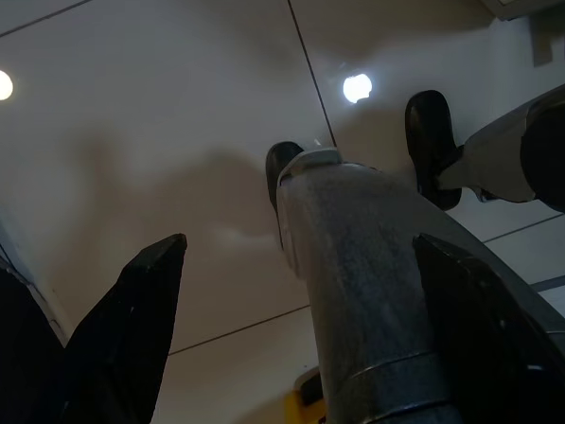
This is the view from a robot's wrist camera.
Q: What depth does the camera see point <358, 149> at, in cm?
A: 58.3 centimetres
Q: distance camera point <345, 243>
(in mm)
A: 143 millimetres
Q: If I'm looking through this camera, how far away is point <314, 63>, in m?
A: 0.546 metres
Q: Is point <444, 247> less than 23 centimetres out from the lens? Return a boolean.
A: True
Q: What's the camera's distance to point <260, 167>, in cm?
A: 57.5 centimetres
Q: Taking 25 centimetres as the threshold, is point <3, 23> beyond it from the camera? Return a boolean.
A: True
